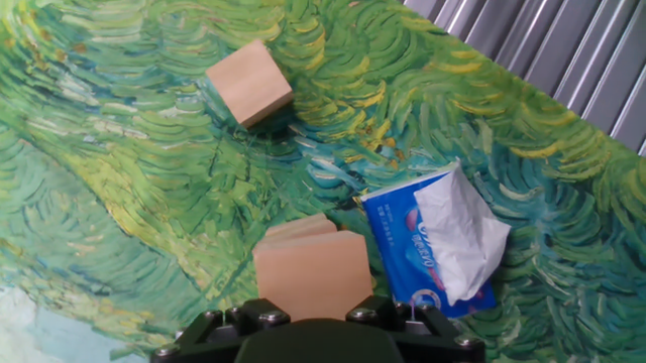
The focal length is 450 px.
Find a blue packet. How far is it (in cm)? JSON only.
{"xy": [394, 213], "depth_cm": 44.9}
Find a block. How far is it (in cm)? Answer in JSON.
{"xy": [245, 76], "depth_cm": 43.1}
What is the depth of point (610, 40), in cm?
52.0
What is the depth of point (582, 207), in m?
0.509
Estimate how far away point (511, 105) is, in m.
0.506
